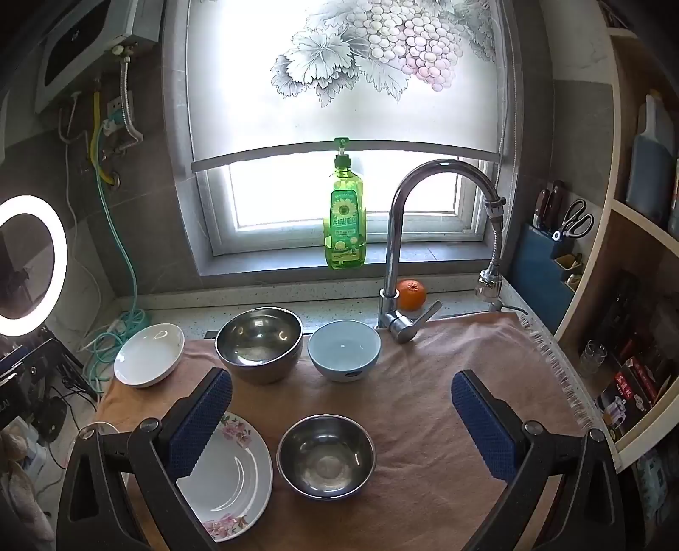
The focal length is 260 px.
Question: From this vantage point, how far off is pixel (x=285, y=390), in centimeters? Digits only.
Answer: 38.5

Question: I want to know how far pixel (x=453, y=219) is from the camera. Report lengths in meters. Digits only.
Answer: 0.720

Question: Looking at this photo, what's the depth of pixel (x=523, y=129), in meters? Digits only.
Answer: 0.409

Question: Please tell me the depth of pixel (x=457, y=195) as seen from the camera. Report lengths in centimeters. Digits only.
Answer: 69.0

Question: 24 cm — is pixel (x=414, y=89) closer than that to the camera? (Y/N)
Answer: N

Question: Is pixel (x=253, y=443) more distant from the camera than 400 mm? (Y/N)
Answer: N

